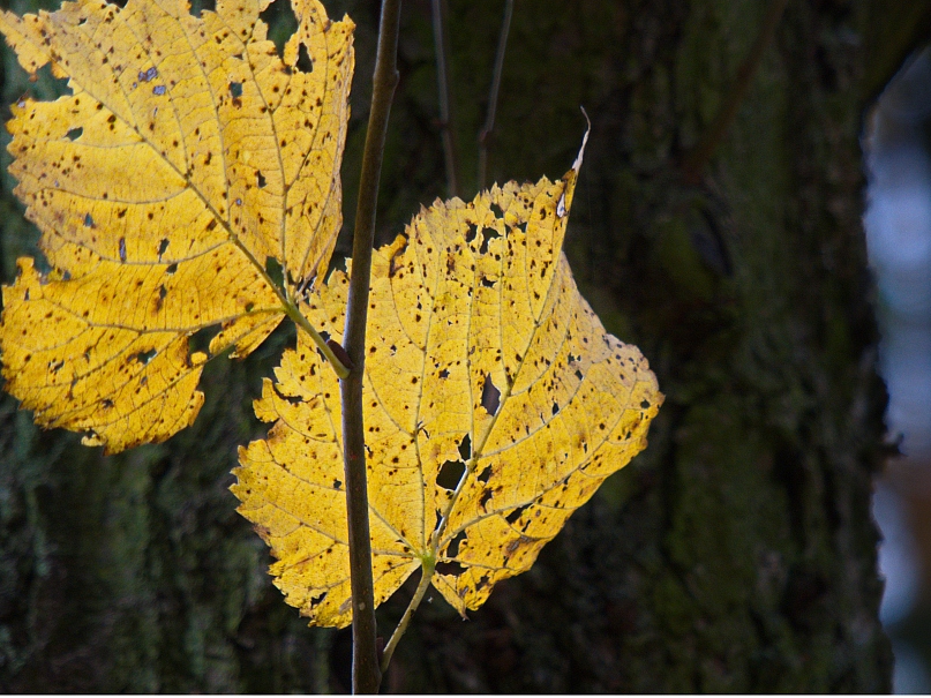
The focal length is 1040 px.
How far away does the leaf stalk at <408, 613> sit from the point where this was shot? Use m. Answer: 0.194 m
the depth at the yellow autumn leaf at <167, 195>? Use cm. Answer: 18.7 cm
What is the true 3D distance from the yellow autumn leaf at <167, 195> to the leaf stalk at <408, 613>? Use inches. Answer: 3.5 in
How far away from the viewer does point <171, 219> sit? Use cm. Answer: 18.7 cm
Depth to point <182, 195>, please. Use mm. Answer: 187 mm
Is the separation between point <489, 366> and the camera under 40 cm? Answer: Yes
